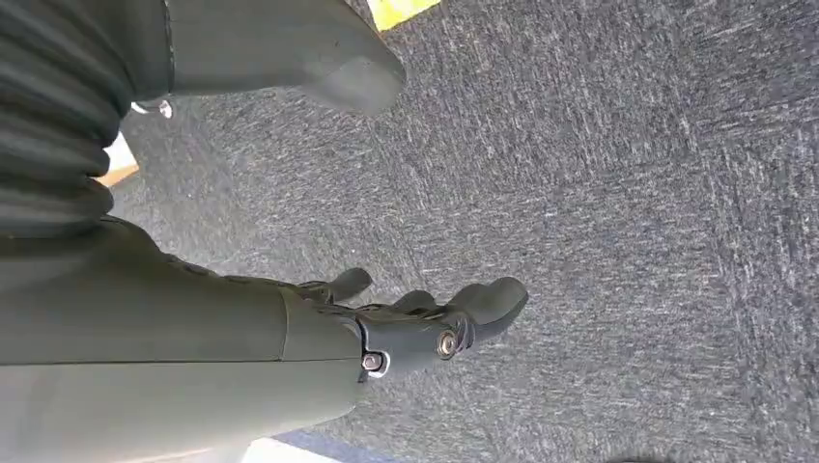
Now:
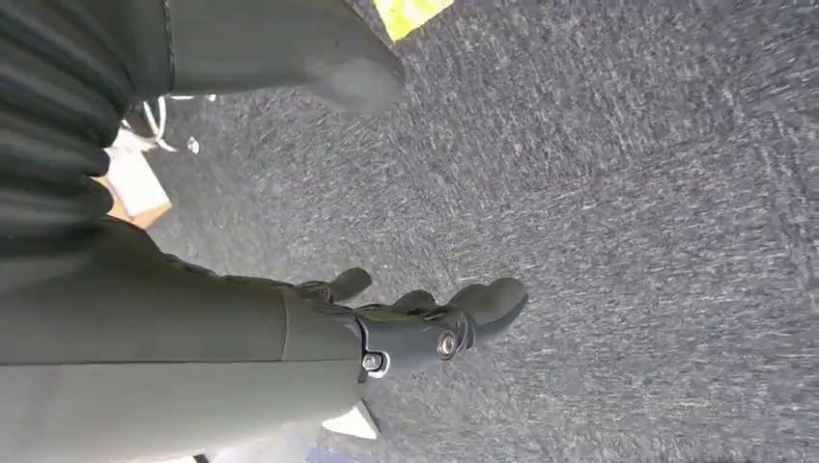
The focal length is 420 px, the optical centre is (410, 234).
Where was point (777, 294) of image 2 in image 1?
[708, 311]
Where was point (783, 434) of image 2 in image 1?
[700, 435]
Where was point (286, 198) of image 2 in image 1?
[258, 173]
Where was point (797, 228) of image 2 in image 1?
[731, 253]
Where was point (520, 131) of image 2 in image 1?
[493, 135]
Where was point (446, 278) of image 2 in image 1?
[411, 268]
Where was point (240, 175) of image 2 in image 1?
[213, 145]
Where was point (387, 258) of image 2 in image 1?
[355, 243]
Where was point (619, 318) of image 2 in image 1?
[568, 321]
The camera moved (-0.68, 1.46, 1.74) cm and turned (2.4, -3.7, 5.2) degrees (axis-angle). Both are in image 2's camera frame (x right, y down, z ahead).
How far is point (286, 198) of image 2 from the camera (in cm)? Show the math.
In image 1: (258, 173)
Lens distortion: small
With the camera's turn undone = (258, 173) rotated by (-2.4, 3.7, -5.2) degrees = (285, 204)
Shift in y = 204 - 198 = 6 px, too small to triangulate
Depth by eye ≈ 104.7 cm
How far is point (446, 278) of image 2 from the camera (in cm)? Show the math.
In image 1: (411, 268)
Lens distortion: small
With the camera's turn undone = (411, 268) rotated by (-2.4, 3.7, -5.2) degrees = (442, 284)
Shift in y = 284 - 278 = 6 px, too small to triangulate
Depth by eye ≈ 85.8 cm
